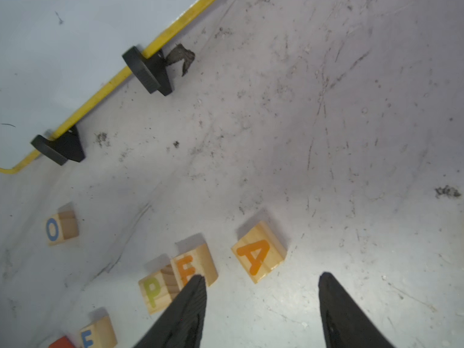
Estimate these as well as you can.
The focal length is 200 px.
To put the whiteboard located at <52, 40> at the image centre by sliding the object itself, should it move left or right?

right

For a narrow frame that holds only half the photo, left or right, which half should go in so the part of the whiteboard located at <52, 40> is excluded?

right

